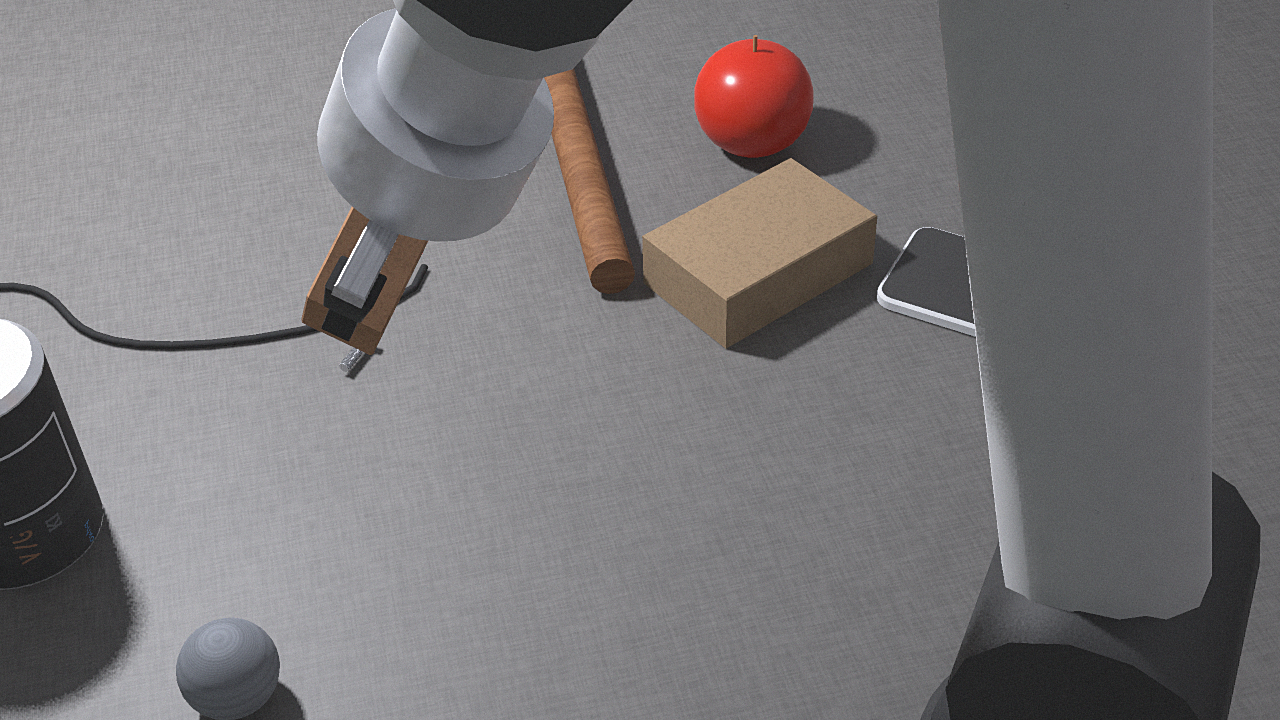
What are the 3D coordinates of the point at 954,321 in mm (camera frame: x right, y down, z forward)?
(167, -20, 847)

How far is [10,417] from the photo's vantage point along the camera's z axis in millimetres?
678

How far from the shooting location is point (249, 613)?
727mm

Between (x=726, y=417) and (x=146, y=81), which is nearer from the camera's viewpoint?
(x=726, y=417)

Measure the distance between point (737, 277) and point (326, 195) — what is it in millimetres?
271

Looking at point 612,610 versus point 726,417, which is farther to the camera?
point 726,417

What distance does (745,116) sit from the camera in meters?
0.93

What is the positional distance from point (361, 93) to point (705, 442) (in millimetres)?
339

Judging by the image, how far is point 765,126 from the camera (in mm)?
928

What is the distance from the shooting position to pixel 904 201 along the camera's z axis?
934 mm

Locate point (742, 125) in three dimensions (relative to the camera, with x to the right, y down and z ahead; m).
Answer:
(0.060, -0.136, 0.929)

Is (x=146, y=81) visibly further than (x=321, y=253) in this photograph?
Yes

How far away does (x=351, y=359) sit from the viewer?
32.93 inches

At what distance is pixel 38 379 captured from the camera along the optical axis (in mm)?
690

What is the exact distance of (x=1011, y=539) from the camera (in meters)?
0.52

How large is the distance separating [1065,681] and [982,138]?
195mm

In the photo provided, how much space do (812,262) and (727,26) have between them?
284mm
